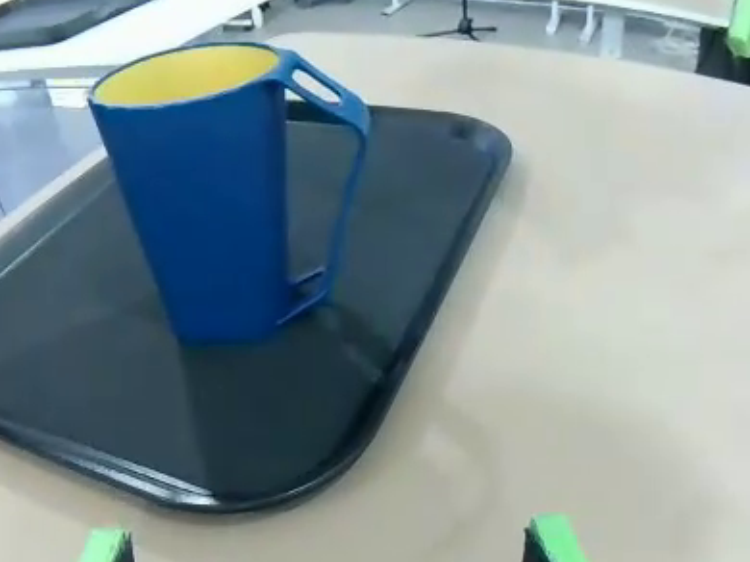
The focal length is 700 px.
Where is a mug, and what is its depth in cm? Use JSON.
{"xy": [225, 191], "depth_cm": 25.8}
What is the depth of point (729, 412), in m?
0.258
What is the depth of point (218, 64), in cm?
27.2
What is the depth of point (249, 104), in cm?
23.7
